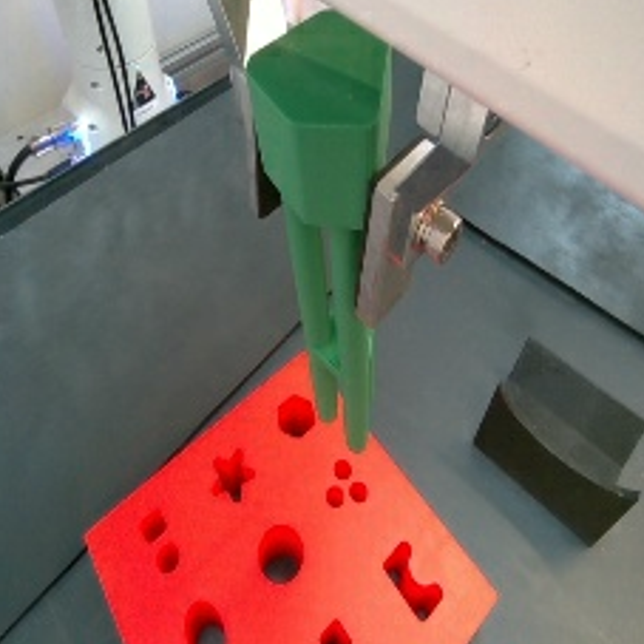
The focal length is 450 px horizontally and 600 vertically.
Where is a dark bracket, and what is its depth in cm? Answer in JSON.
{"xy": [543, 404], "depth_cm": 46.3}
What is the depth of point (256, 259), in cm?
49.2
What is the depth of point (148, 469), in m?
0.43
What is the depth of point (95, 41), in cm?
51.8
